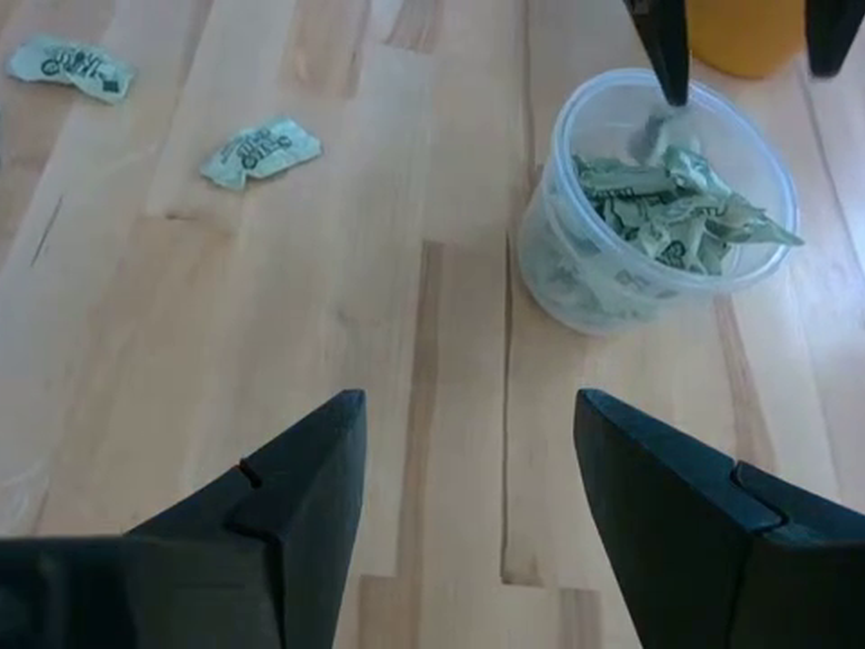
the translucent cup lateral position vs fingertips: Right 60 millimeters
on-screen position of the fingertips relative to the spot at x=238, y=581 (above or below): Above
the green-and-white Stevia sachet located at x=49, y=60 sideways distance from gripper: Left 195 millimeters
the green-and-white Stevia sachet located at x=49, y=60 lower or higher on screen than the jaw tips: Higher
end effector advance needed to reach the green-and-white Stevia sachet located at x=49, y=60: 212 millimeters
